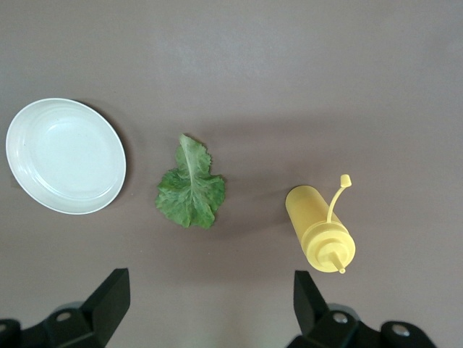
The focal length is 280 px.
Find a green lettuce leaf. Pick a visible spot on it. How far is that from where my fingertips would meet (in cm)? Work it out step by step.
Where the fingertips would meet: pixel (214, 277), depth: about 16.4 cm
Green lettuce leaf: pixel (190, 197), depth: about 48.9 cm
Ahead = object depth - fingertip depth = 48.9 - 16.4 = 32.5 cm
Right of the fingertips: about -6.4 cm
Down from the fingertips: about -2.1 cm
Straight-line distance = sqrt(ahead^2 + right^2 + down^2) = sqrt(32.5^2 + (-6.4)^2 + (-2.1)^2) = 33.2 cm
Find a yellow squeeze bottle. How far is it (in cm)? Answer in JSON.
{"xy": [327, 243], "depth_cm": 33.7}
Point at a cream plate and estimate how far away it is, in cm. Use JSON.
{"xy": [66, 157], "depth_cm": 48.4}
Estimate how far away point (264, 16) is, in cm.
41.8
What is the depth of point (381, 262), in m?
0.54
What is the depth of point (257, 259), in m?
0.54
